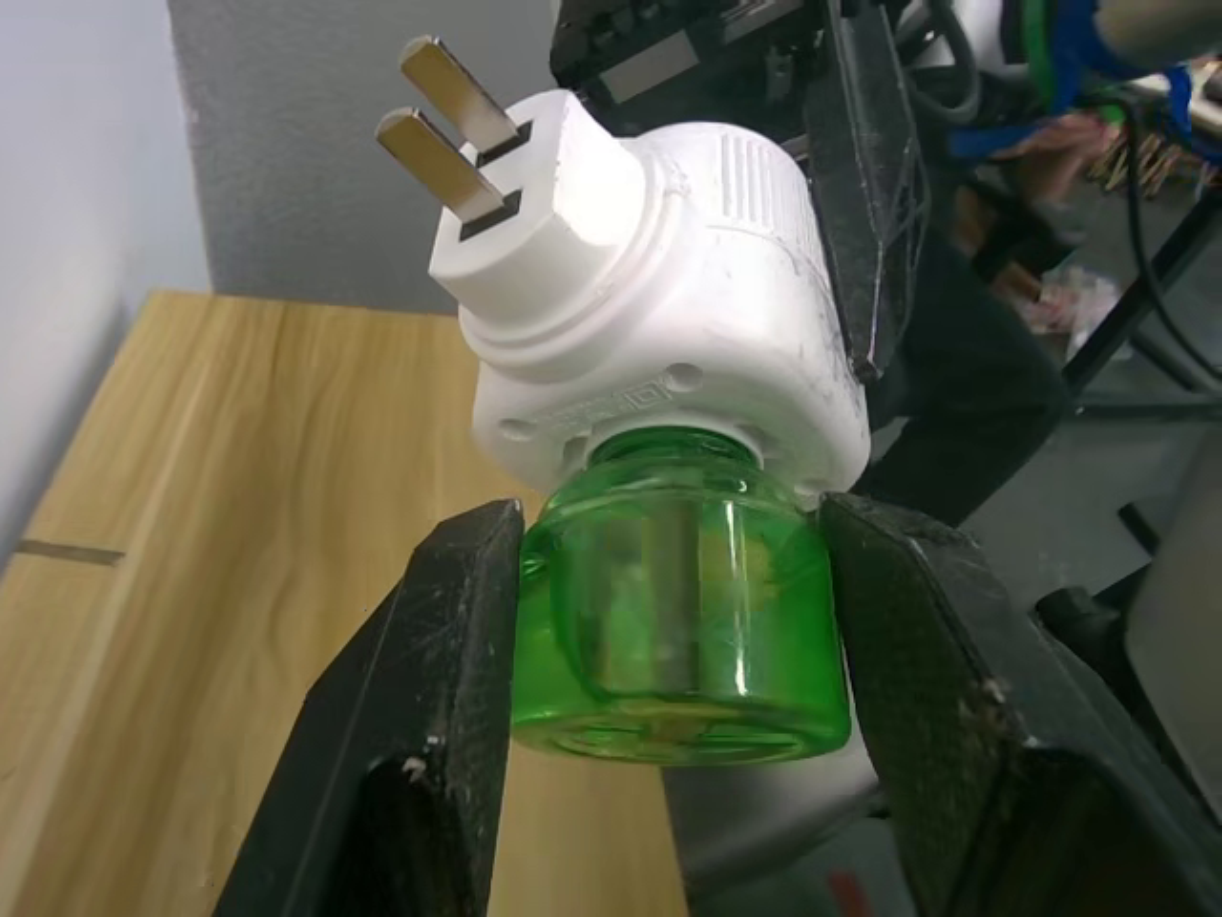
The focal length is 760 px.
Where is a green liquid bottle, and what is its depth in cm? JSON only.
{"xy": [678, 650], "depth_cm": 8.3}
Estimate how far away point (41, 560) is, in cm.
36.3
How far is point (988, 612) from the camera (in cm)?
6.7
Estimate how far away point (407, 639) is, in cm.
6.7
